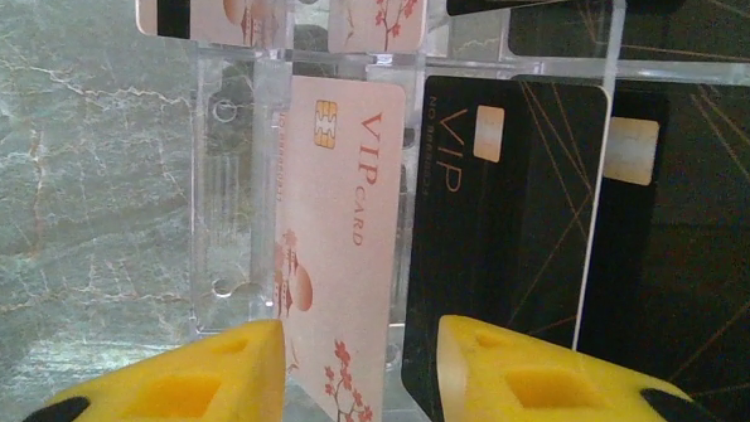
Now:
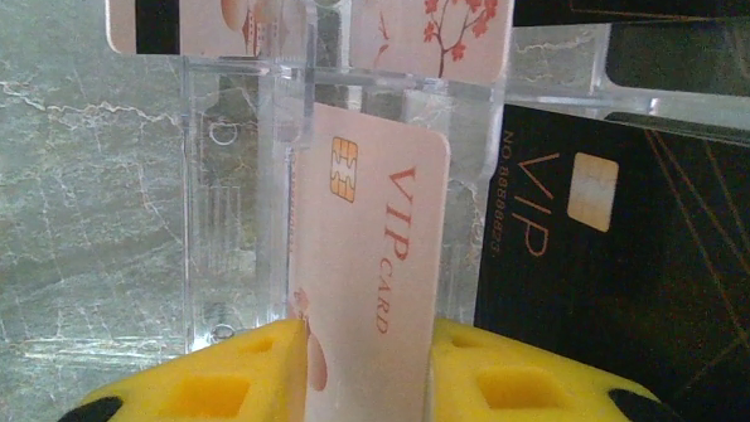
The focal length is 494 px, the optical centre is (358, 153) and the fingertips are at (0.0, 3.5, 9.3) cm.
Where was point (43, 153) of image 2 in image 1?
[81, 129]
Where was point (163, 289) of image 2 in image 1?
[178, 247]
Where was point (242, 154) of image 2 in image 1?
[245, 131]
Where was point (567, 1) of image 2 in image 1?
out of view
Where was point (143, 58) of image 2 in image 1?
[163, 47]
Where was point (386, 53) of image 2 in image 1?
[352, 38]
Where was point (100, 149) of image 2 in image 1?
[127, 126]
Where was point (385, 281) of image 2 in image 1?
[359, 204]
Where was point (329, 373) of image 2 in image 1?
[314, 292]
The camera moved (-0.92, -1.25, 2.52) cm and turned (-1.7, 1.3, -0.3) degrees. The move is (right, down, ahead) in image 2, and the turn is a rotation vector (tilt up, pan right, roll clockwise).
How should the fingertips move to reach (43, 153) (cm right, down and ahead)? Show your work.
Match in image 1: (81, 129)
Lens distortion: small
With the camera's turn undone = (81, 129) rotated by (1.7, -1.3, 0.3) degrees = (66, 112)
Disparity in y = 112 - 153 = -41 px
Pixels from centre = 112 - 153 = -41 px
Depth = (focal length * move down - pixels from centre * move ahead) / disparity = (494 * (-1.25) - (-41) * 2.52) / (-41) = (-617.5 - (-103.32)) / (-41) = -514.18 / (-41) = 12.5 cm
Right of the camera = (x - centre x) * depth / focal length = (43 - 358) * 12.5 / 494 = -8.0 cm
Down from the camera = (y - centre y) * depth / focal length = (153 - 153) * 12.5 / 494 = 0.0 cm
Offset = (right, down, depth) - fingertips = (-8.0, 0.0, 12.5) - (0.0, 3.5, 9.3) = (-8.0, -3.5, 3.2) cm
Between the fingers? no
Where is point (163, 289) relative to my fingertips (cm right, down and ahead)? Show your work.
Match in image 1: (178, 247)
Lens distortion: small
With the camera's turn undone = (178, 247) rotated by (1.7, -1.3, 0.3) degrees = (166, 232)
Disparity in y = 232 - 289 = -57 px
Pixels from centre = 232 - 153 = 79 px
Depth = (focal length * move down - pixels from centre * move ahead) / disparity = (494 * (-1.25) - 79 * 2.52) / (-57) = (-617.5 - 199.08) / (-57) = -816.58 / (-57) = 14.3 cm
Right of the camera = (x - centre x) * depth / focal length = (163 - 358) * 14.3 / 494 = -5.6 cm
Down from the camera = (y - centre y) * depth / focal length = (289 - 153) * 14.3 / 494 = 3.9 cm
Offset = (right, down, depth) - fingertips = (-5.6, 3.9, 14.3) - (0.0, 3.5, 9.3) = (-5.6, 0.4, 5.0) cm
Between the fingers? no
